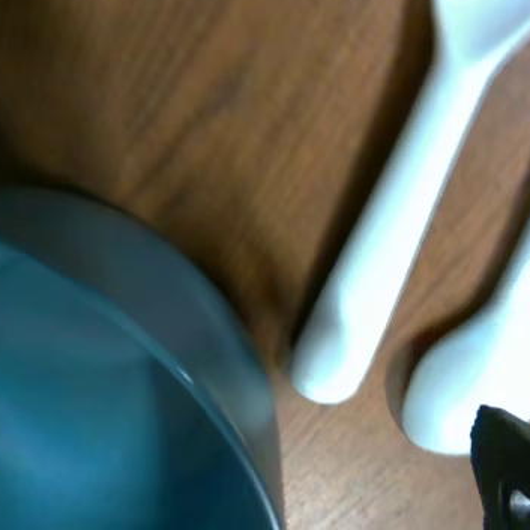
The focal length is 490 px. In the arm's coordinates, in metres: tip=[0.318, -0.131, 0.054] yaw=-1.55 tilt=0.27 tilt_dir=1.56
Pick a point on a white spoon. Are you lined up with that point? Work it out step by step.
White spoon: at (479, 370)
Where the gripper would land: (269, 290)
Offset right in the picture ≈ 0.062 m
Offset up in the picture ≈ -0.013 m
Picture right, in the arm's axes = (cos(yaw), sin(yaw)) = (cos(-1.55), sin(-1.55)) = (0.021, -1.000)
Picture up, in the arm's axes = (-sin(yaw), cos(yaw)) = (1.000, 0.021)
Move = offset right * picture right + offset up * picture up = 0.062 * (0.021, -1.000) + (-0.013) * (1.000, 0.021) = (-0.012, -0.062) m
New position = tip + move = (0.318, -0.131) + (-0.012, -0.062) = (0.306, -0.193) m
Length of the move = sqrt((-0.012)^2 + (-0.062)^2) = 0.063 m
Lined up (within 0.02 m)? 0.063 >= 0.02, so no
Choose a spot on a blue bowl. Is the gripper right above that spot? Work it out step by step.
Blue bowl: at (2, 304)
Where the gripper would land: (269, 290)
Offset right in the picture ≈ -0.095 m
Offset up in the picture ≈ -0.017 m
Picture right, in the arm's axes = (cos(yaw), sin(yaw)) = (cos(-1.55), sin(-1.55)) = (0.021, -1.000)
Picture up, in the arm's axes = (-sin(yaw), cos(yaw)) = (1.000, 0.021)
Move = offset right * picture right + offset up * picture up = -0.095 * (0.021, -1.000) + (-0.017) * (1.000, 0.021) = (-0.019, 0.095) m
New position = tip + move = (0.318, -0.131) + (-0.019, 0.095) = (0.299, -0.036) m
Length of the move = sqrt((-0.019)^2 + 0.095^2) = 0.097 m
Lined up (within 0.02 m)? 0.097 >= 0.02, so no
